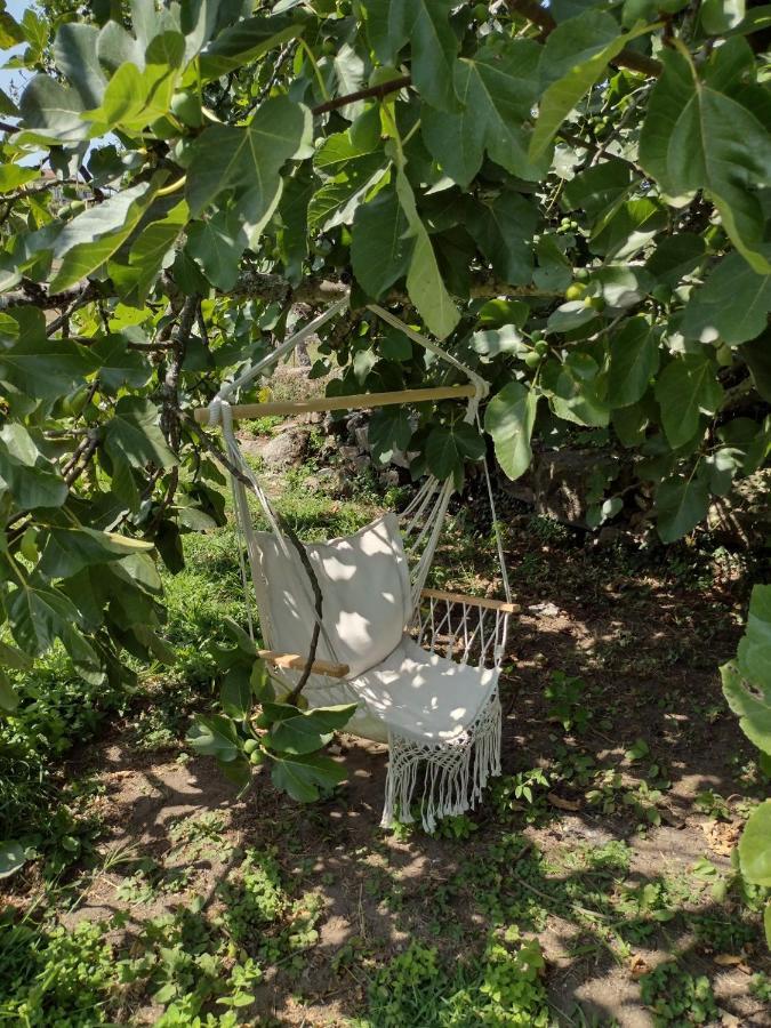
- sensor-to-tree branch at [175, 372] distance: 2.78 m.
- viewer distance to the white cushion at [344, 592]: 3.67 m.
- distance camera to the hanging cord at [497, 528]: 3.69 m.
- depth at the hanging hammock chair at [378, 612]: 3.66 m.
- pixel [118, 774] camera range: 3.61 m.
- pixel [666, 761] camera depth: 3.60 m.
- pixel [586, 838] depth from viewpoint: 3.26 m.
- pixel [465, 849] depth value: 3.26 m.
